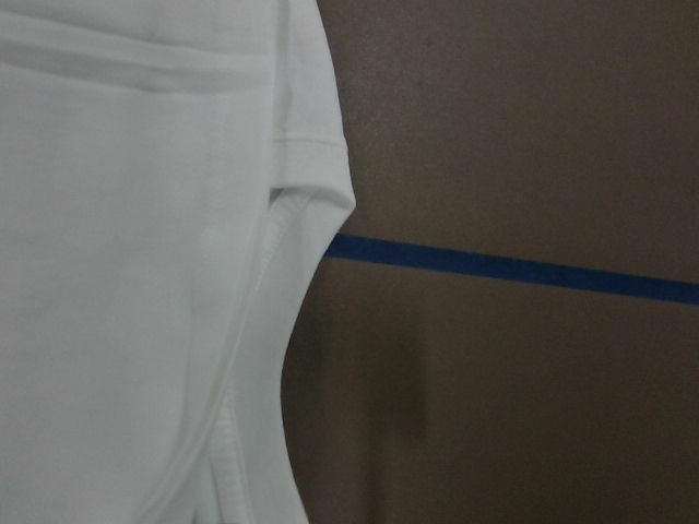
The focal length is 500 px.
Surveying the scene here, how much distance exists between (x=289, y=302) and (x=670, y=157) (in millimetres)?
203

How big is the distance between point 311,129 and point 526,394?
14.0cm

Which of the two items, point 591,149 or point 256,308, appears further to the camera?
point 591,149

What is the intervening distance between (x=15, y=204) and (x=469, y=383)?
0.583ft

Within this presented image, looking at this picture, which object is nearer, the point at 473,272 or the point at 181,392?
the point at 181,392

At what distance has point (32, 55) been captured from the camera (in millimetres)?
179

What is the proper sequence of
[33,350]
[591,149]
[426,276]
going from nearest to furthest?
1. [33,350]
2. [426,276]
3. [591,149]

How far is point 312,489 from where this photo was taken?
18.1 cm

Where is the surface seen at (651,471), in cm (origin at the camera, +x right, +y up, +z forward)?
(13.1, -9.2, 21.9)

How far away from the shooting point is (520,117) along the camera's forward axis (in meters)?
0.230

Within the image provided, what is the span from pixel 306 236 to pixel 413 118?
71 mm

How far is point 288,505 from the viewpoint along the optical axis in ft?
0.575

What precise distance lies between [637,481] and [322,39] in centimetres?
23.1

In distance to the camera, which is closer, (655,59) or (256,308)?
(256,308)

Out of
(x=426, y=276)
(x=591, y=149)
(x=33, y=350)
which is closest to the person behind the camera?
(x=33, y=350)

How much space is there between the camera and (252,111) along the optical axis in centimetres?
19.7

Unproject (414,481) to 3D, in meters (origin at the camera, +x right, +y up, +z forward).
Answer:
(0.024, -0.084, 0.192)

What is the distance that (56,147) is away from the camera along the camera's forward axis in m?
0.175

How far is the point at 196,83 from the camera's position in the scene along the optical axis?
193 mm

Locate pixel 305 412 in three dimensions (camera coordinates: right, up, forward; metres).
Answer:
(-0.017, -0.056, 0.185)

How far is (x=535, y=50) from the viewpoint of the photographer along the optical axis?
23.9 cm

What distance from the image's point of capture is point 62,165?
175 mm

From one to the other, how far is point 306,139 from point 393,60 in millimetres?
56
